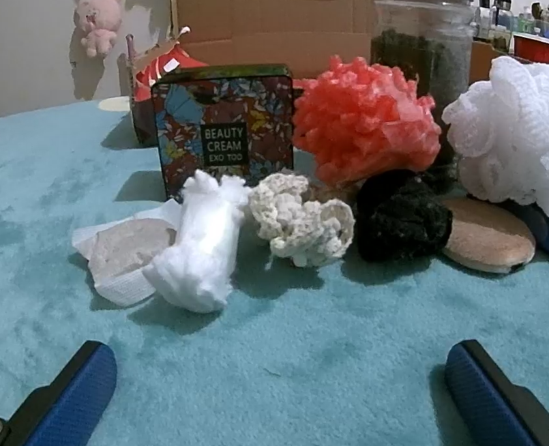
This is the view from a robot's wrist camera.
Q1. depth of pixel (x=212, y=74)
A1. 18.3 cm

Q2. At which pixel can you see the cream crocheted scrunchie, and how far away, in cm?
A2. (x=302, y=217), 13.0 cm

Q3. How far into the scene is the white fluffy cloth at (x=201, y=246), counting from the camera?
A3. 12.0 cm

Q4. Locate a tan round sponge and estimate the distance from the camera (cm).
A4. (x=491, y=233), 15.3 cm

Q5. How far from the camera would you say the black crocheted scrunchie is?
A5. 13.6 cm

